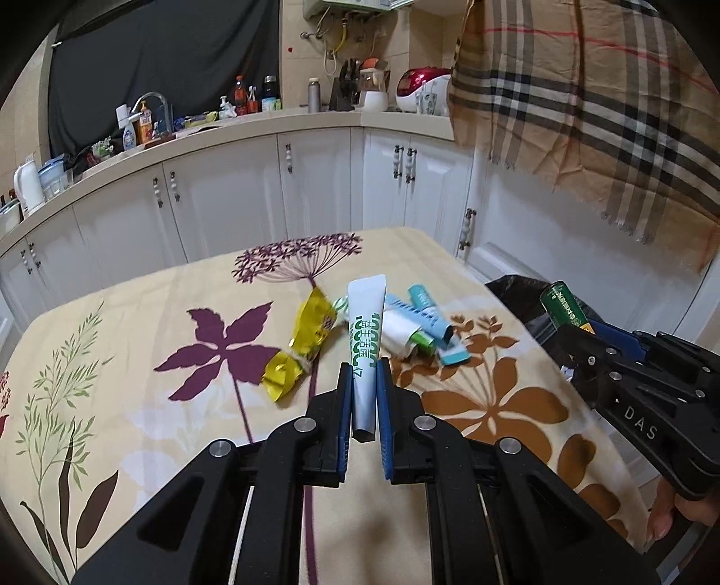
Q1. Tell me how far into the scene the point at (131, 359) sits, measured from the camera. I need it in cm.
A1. 19.5 centimetres.

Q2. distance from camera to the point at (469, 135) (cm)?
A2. 48.9 centimetres.

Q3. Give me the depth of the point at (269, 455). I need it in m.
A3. 0.062 metres.

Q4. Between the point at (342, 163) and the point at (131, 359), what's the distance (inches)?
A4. 41.2 inches.

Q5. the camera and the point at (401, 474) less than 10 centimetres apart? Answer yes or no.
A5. Yes.

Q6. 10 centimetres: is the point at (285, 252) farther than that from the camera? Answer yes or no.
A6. Yes.

